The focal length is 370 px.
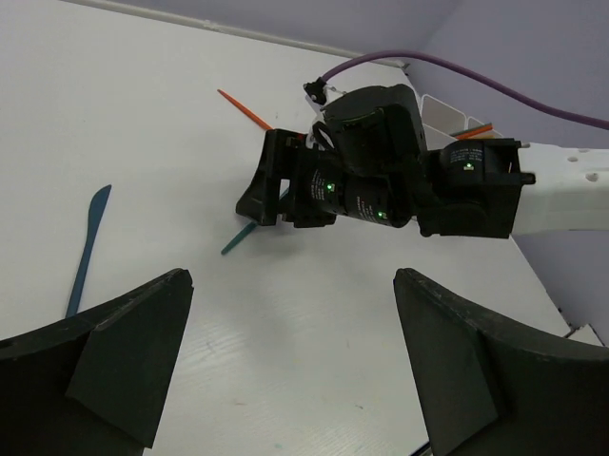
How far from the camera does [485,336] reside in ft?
0.257

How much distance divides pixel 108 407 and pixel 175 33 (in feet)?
2.067

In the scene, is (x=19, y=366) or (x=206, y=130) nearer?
(x=19, y=366)

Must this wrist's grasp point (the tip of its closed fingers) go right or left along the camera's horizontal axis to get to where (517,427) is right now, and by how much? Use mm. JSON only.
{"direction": "right", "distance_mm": 45}

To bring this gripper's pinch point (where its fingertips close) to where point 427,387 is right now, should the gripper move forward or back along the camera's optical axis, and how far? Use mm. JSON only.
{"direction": "back", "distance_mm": 36}

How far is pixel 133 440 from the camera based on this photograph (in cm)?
10.1

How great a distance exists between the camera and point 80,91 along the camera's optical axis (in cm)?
44.4

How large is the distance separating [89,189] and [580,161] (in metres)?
0.450

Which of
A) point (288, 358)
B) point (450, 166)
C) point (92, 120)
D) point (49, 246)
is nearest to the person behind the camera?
point (450, 166)

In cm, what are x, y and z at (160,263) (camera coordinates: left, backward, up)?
(15.3, -38.8, -3.2)

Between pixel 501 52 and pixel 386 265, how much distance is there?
23.06 inches

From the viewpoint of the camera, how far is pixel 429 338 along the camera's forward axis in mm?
112

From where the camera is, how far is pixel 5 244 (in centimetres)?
32.7

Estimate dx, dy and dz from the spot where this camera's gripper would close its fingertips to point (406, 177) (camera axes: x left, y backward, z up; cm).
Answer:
(-8.7, -15.3, 6.2)

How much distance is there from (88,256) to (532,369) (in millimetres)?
385

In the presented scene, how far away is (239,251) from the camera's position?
0.441 metres

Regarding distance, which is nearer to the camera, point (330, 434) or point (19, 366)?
point (19, 366)

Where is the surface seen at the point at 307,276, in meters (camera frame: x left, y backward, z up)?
(-0.001, -0.471, -0.055)

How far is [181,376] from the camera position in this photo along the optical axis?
13.55 inches

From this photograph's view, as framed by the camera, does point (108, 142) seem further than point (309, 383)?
Yes

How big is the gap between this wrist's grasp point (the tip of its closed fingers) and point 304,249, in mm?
341

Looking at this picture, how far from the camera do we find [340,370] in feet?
1.406

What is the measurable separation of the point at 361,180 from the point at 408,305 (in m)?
0.210

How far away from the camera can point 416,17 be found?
0.837 meters

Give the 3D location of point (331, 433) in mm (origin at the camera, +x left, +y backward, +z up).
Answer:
(-26, -387, -210)

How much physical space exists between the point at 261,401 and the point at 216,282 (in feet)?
0.431

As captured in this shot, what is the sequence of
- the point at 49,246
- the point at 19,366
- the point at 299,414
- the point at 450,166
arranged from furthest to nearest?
the point at 299,414 > the point at 49,246 > the point at 450,166 > the point at 19,366
